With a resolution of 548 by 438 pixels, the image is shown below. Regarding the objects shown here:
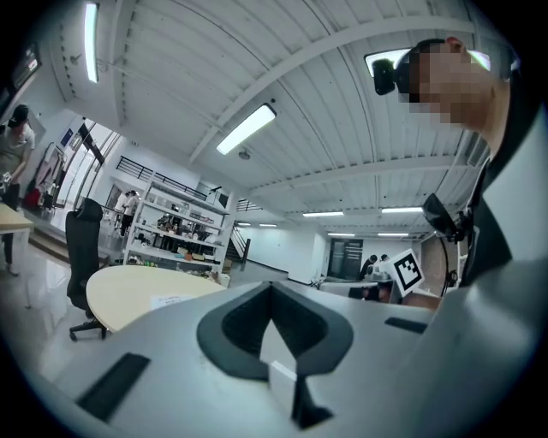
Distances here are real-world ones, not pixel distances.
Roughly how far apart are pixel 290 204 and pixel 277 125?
9.815ft

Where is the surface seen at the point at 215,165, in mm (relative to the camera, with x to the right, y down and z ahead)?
(-1439, -1371, 2995)

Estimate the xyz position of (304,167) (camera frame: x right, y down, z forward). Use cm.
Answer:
(65.0, -105.3, 246.1)

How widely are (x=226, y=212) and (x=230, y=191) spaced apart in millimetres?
867

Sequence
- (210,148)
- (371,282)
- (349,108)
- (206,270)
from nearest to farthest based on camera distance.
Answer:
(371,282), (349,108), (210,148), (206,270)

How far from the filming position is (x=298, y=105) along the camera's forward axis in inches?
49.94

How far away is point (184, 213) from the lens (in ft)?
7.912

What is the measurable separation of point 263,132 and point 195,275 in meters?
3.133

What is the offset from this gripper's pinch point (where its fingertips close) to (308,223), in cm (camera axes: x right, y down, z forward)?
(155.6, 13.4, 530.6)

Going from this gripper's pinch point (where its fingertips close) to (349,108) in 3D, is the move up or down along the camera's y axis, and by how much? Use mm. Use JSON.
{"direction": "up", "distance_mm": 1395}

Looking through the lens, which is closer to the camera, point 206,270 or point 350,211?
point 206,270

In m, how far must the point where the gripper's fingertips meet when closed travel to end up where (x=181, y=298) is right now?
0.852

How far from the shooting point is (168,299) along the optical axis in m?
0.539

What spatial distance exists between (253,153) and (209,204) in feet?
4.615

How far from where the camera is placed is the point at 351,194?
116.52 inches

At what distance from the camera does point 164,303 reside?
0.495 meters

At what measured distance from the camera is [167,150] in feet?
7.552

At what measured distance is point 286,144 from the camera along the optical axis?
1.986 metres

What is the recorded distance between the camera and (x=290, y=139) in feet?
6.142

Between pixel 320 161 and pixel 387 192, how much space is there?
6.197ft

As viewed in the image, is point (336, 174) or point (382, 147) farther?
point (336, 174)

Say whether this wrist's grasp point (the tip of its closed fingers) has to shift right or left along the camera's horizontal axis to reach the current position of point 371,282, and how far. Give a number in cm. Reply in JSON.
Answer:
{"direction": "right", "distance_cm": 16.1}

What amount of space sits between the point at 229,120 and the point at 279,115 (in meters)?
0.785

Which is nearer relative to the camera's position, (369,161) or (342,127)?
(342,127)

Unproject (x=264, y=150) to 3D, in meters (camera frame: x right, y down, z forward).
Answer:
(-0.147, -1.288, 2.230)

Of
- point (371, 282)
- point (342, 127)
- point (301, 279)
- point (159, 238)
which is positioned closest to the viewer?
point (371, 282)

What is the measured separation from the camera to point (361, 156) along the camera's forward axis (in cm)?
179.2
